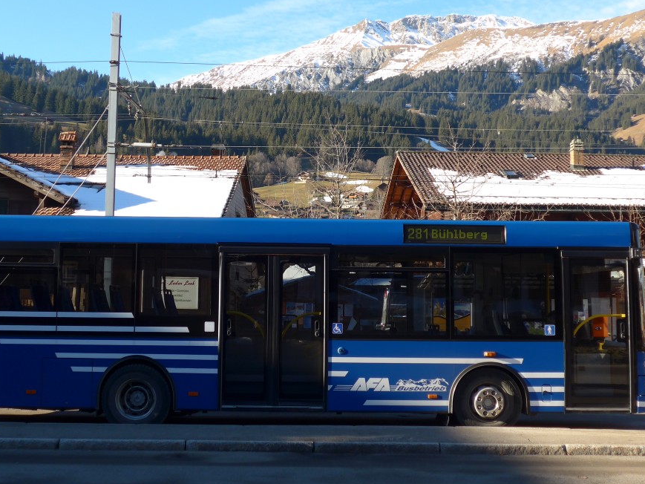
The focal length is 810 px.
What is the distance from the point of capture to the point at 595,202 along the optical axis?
3861cm

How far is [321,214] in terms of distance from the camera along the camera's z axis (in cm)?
3903

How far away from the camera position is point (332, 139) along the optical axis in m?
39.5

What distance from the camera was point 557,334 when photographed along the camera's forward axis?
39.2ft

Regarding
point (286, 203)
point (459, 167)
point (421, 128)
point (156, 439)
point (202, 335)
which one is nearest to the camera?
point (156, 439)

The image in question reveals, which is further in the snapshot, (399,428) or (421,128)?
(421,128)

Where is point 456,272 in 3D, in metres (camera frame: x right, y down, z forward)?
(1.96, 0.43, 11.93)

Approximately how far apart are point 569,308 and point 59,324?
7415mm

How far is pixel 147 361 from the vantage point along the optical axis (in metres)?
11.6

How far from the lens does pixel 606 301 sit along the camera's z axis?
12.1m

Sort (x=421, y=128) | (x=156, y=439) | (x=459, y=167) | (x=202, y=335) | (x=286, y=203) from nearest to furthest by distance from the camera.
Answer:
(x=156, y=439)
(x=202, y=335)
(x=459, y=167)
(x=286, y=203)
(x=421, y=128)

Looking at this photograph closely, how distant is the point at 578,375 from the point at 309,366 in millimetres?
3879

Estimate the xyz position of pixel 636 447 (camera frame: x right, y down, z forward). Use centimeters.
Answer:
(382, 249, 1016)

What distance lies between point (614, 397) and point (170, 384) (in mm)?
6387

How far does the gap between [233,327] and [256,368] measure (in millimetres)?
669

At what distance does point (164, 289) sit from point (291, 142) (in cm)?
6295

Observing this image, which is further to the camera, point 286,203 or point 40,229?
point 286,203

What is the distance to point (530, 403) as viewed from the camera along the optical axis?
11818 mm

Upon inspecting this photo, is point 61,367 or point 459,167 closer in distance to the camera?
point 61,367

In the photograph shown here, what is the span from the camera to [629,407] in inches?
467

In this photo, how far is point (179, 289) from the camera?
11.7m

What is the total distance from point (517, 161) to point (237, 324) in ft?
123

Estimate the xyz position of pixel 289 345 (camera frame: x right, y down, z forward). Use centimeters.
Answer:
(-48, 149, 1166)
